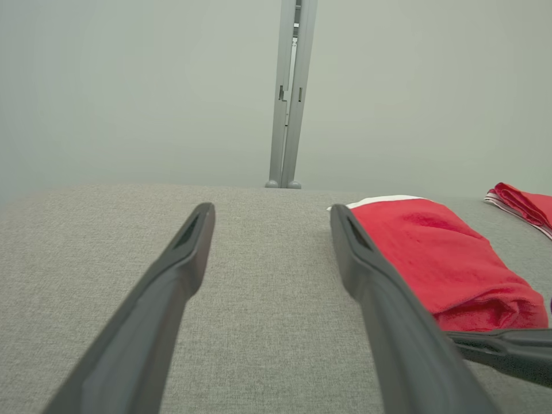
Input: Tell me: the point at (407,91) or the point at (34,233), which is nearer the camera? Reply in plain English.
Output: The point at (34,233) is nearer.
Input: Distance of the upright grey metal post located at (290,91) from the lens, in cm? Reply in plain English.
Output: Approximately 70.5 centimetres.
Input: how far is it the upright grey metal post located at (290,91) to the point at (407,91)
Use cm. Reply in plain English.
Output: Around 30.9 centimetres.
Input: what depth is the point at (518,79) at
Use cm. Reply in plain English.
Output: That's 73.8 centimetres.
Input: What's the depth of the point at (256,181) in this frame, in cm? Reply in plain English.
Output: Estimated at 81.8 centimetres.
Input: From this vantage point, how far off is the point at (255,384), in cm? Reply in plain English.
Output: Looks like 20.7 centimetres.
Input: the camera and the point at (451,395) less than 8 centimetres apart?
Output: yes
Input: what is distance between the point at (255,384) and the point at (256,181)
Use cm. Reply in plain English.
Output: Looks like 64.7 centimetres.
